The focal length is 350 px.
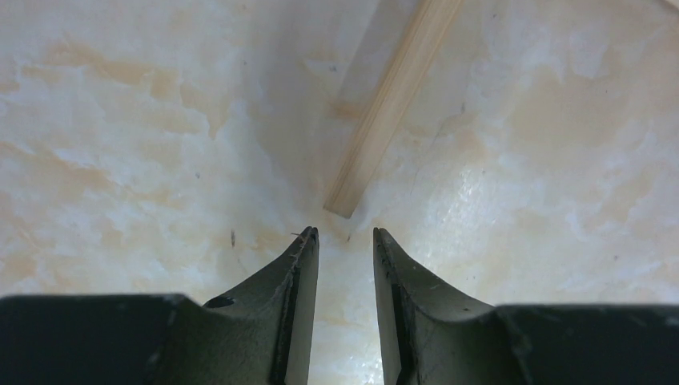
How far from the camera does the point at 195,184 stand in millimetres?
158

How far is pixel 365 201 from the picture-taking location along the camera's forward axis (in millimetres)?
162

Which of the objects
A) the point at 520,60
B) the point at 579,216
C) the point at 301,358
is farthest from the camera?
the point at 579,216

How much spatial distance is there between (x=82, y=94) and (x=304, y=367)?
143mm

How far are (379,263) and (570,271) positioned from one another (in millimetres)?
119

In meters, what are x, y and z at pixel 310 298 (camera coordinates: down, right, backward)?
(0.035, -0.011, -0.113)

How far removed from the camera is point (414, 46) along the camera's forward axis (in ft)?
0.453

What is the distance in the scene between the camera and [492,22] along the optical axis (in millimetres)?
138

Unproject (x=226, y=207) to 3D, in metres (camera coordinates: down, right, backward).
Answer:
(0.007, -0.056, -0.162)

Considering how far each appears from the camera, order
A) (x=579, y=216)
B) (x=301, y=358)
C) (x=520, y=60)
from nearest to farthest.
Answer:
(x=301, y=358) < (x=520, y=60) < (x=579, y=216)

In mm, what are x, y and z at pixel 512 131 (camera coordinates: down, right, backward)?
(-27, 75, -153)

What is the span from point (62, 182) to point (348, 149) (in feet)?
0.435

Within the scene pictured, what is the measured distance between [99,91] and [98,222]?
0.202 feet

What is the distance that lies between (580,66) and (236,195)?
16.0cm

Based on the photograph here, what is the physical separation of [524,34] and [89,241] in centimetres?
21.9

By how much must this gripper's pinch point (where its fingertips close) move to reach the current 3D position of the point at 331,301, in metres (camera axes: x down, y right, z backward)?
(0.038, -0.007, -0.031)

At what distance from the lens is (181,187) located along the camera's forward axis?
15.9 centimetres

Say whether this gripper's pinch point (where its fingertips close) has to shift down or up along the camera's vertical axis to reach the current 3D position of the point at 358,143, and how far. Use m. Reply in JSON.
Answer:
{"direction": "up", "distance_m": 0.040}

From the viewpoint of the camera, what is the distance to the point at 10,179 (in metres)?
0.156

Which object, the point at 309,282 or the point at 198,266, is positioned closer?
the point at 309,282

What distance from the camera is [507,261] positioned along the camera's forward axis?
0.174 meters

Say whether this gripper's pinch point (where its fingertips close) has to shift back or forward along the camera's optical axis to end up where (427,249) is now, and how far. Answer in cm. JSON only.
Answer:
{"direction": "forward", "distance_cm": 2.2}

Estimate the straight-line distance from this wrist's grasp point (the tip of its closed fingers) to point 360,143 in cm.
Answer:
4.1

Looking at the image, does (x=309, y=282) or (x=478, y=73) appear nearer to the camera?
(x=309, y=282)

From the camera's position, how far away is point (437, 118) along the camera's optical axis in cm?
15.0

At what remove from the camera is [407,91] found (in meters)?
0.143

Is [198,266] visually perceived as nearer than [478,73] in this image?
No
